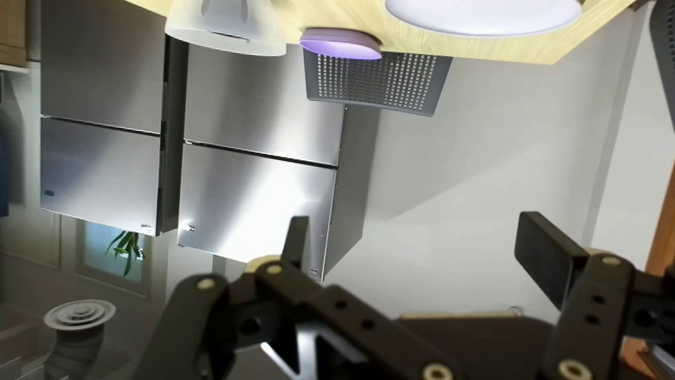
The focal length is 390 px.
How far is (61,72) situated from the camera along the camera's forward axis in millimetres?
2007

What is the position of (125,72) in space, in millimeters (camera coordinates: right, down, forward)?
(-1041, -575, 1882)

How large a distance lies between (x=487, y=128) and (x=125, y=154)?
205.0 centimetres

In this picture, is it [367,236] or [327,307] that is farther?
[367,236]

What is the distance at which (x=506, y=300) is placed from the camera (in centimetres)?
248.1

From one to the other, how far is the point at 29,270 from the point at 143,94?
11.386 ft

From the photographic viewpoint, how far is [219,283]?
109 mm

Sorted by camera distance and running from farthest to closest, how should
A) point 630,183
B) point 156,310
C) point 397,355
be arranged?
point 156,310, point 630,183, point 397,355

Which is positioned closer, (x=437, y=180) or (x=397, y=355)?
(x=397, y=355)

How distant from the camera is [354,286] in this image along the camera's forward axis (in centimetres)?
276.5

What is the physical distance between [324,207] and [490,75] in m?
1.302

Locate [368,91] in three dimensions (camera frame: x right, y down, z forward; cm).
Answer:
(9.5, -32.8, 127.6)

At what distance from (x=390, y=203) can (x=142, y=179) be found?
148.9 centimetres

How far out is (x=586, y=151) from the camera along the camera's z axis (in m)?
2.211

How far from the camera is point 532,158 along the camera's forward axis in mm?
2302

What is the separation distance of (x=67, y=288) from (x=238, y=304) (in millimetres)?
4876

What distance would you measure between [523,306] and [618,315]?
270.9 centimetres

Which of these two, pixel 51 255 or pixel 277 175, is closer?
pixel 277 175

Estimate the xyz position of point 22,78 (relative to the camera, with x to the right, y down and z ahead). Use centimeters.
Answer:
(-289.9, -101.9, 354.3)

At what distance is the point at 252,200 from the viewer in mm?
1986

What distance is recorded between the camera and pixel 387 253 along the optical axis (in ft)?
8.693

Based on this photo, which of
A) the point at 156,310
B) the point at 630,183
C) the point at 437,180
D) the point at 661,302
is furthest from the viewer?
the point at 156,310

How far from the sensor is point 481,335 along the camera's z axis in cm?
9.1
